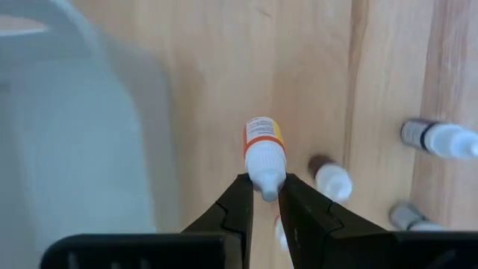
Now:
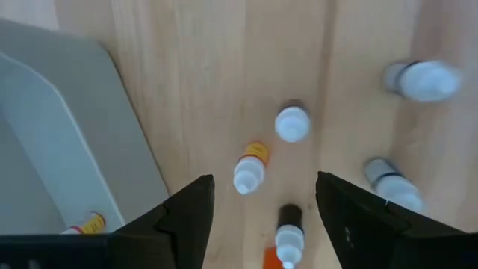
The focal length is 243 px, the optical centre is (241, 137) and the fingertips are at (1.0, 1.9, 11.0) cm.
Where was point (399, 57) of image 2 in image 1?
[412, 116]
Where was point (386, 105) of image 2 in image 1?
[405, 156]
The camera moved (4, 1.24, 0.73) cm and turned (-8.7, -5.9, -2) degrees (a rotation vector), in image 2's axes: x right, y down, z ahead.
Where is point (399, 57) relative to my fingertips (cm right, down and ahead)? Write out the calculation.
In image 1: (412, 116)
Lens distortion: small
Without the rotation = (412, 116) rotated by (8.7, 5.9, 2) degrees = (459, 82)
Shift in x = 459 - 399 = 60 px
Pixels from centre = 459 - 241 = 218 px
Depth = (focal length · move right - pixels from centre · move ahead) / shift = (243 · 4 - 218 · 0.73) / 60 = (972 - 159.14) / 60 = 812.86 / 60 = 13.5 cm
Right of the camera ≈ 8.9 cm
Down from the camera ≈ -4.5 cm
Offset = (right, down, depth) - fingertips = (8.9, -4.5, 13.5) - (1.0, 1.9, 11.0) = (7.9, -6.4, 2.5) cm
Would the fingertips close on that exact spot? no
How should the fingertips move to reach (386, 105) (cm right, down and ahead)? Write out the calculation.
In image 1: (405, 156)
Lens distortion: small
Without the rotation = (405, 156) rotated by (8.7, 5.9, 2) degrees = (444, 126)
Shift in x = 444 - 386 = 58 px
Pixels from centre = 444 - 241 = 203 px
Depth = (focal length · move right - pixels from centre · move ahead) / shift = (243 · 4 - 203 · 0.73) / 58 = (972 - 148.19) / 58 = 823.81 / 58 = 14.2 cm
Right of the camera = (x - centre x) · depth / focal length = (386 - 241) · 14.2 / 243 = 8.5 cm
Down from the camera = (y - centre y) · depth / focal length = (105 - 137) · 14.2 / 243 = -1.9 cm
Offset = (right, down, depth) - fingertips = (8.5, -1.9, 14.2) - (1.0, 1.9, 11.0) = (7.5, -3.8, 3.2) cm
Would the fingertips close on that exact spot? no
